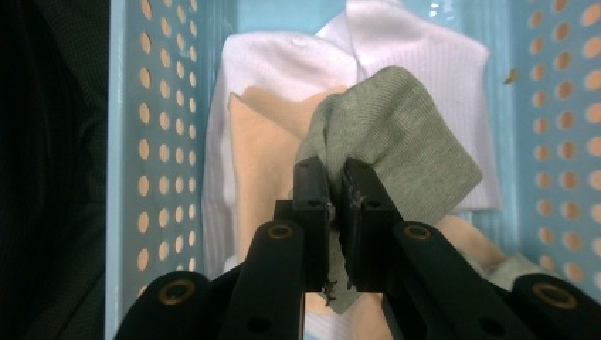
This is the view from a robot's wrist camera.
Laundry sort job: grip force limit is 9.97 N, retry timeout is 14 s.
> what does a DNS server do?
It translates domain names into IP addresses so computers can find each other on a network.
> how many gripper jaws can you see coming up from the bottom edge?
two
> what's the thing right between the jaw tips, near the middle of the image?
a grey-green ribbed cloth item
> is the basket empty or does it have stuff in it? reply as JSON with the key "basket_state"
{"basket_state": "has stuff in it"}
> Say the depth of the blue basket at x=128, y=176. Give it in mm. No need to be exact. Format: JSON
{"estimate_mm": 117}
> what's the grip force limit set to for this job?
The grip force limit is 9.97 N.
